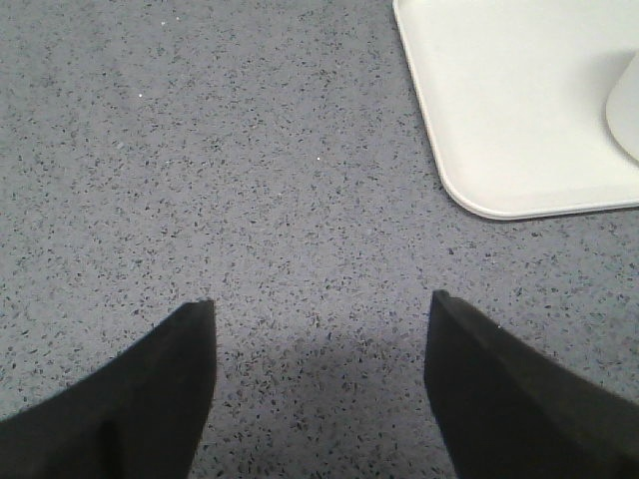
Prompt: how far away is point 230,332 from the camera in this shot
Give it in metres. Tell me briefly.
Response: The depth is 0.256m.

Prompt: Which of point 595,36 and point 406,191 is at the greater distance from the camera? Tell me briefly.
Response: point 595,36

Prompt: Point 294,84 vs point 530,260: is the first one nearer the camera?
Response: no

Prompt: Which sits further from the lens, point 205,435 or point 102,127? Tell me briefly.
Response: Point 102,127, it's more distant.

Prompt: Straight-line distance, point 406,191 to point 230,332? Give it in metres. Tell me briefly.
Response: It comes to 0.133m.

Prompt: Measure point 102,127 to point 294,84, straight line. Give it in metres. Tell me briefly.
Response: Looks like 0.129m.

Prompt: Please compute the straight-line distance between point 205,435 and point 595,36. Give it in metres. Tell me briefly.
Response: Roughly 0.371m.

